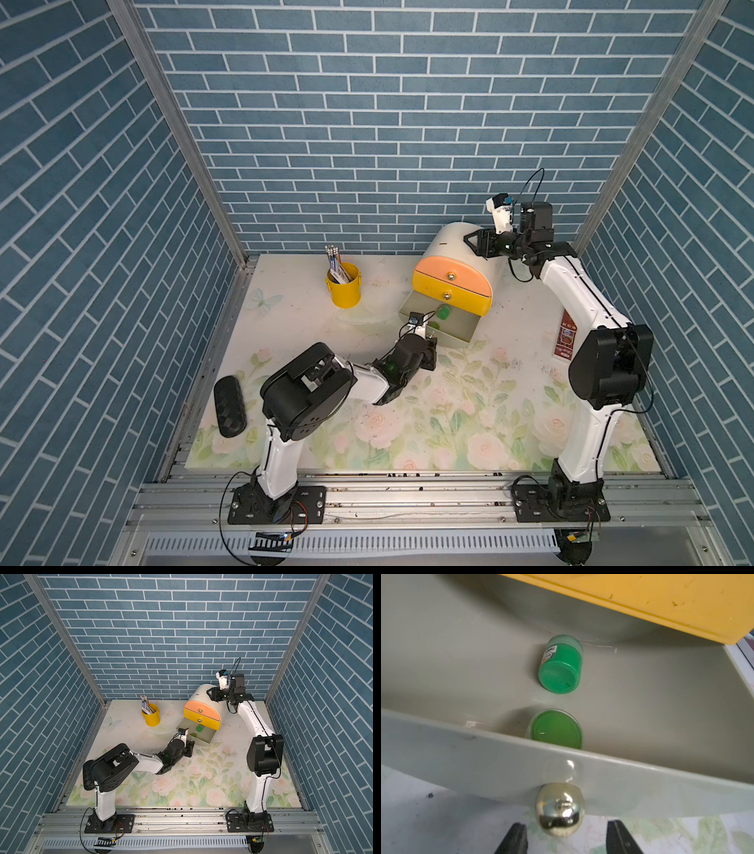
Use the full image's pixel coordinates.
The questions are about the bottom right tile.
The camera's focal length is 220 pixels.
**What distance is the knob near [559, 809] from the camera at? I need it in centimetres.**
8.5 centimetres

**Test: the knob near [559, 809] width greater than 5 centimetres?**
No

